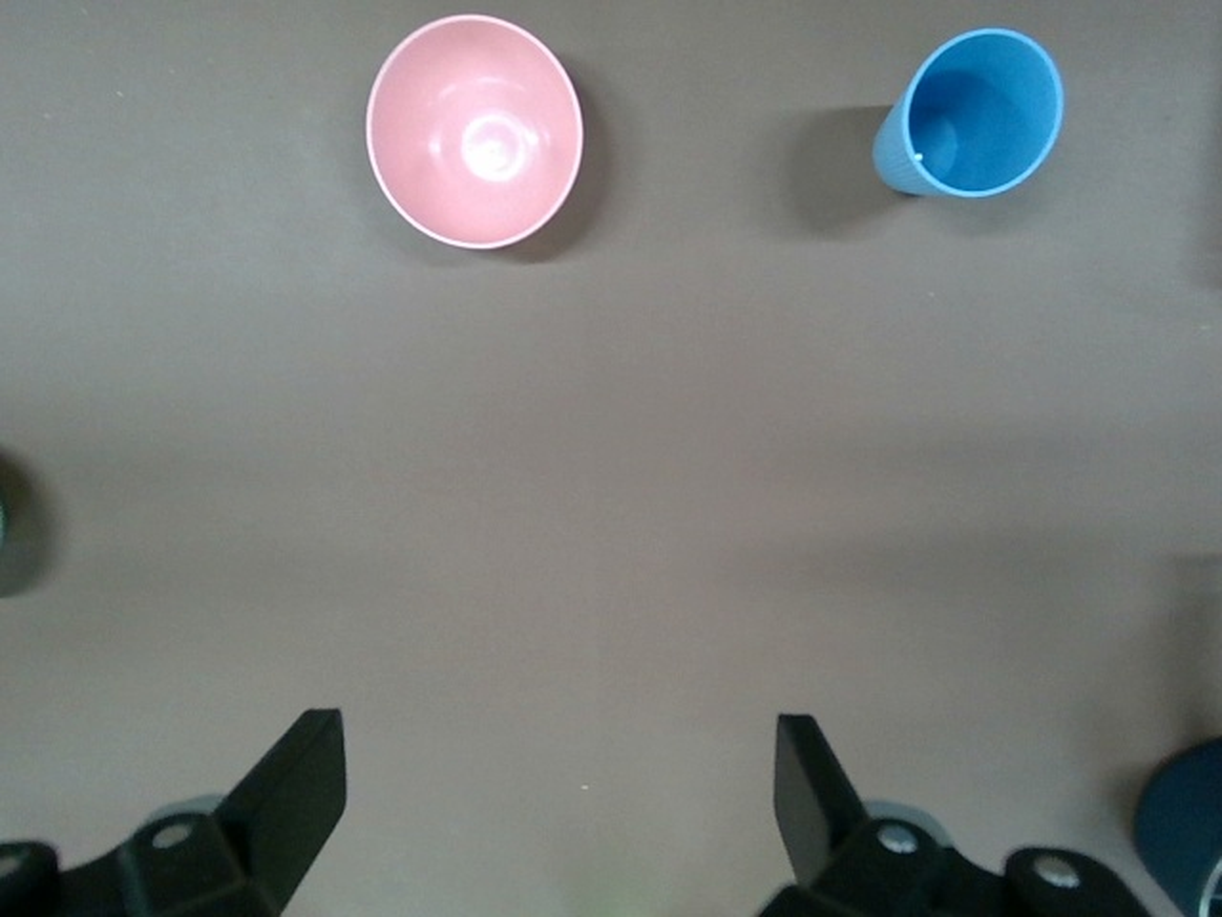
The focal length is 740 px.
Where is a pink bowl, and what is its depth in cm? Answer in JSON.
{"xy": [472, 119], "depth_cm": 49.5}
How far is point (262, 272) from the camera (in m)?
0.54
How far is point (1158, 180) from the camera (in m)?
0.49
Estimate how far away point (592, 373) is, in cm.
54.0
